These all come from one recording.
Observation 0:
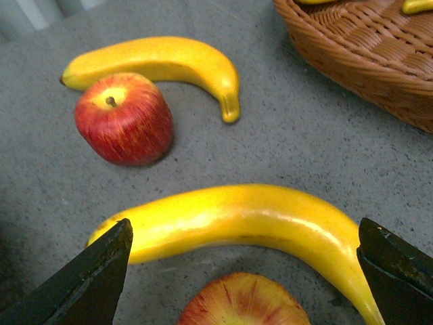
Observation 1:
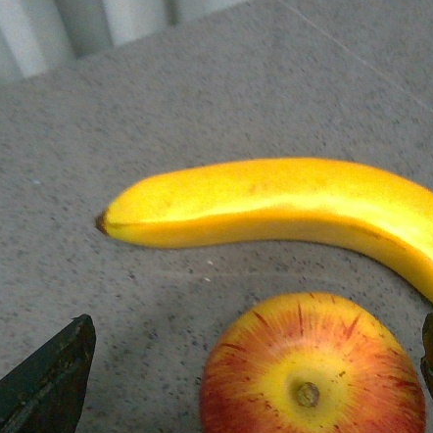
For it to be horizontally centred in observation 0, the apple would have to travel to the right.
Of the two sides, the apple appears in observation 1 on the right.
